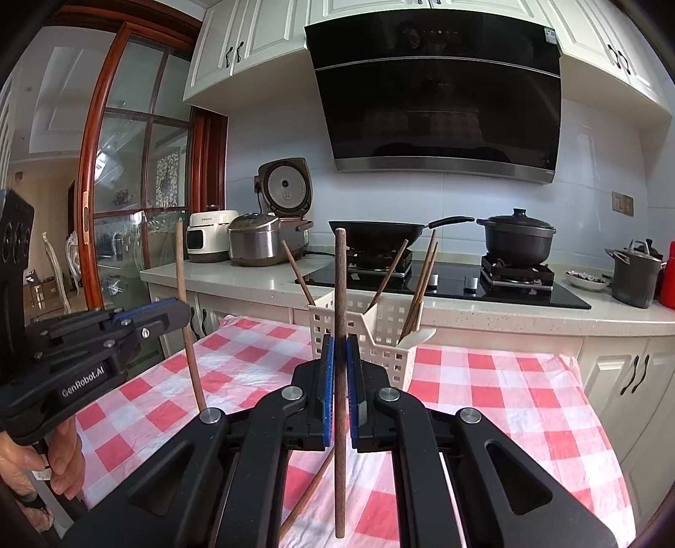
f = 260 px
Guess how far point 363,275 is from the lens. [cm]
74.5 centimeters.
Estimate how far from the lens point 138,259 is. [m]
1.030 meters.
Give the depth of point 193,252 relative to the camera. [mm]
1007 millimeters.
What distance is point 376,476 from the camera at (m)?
0.227 meters.
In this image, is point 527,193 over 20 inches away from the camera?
Yes.
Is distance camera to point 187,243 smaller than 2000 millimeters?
Yes.
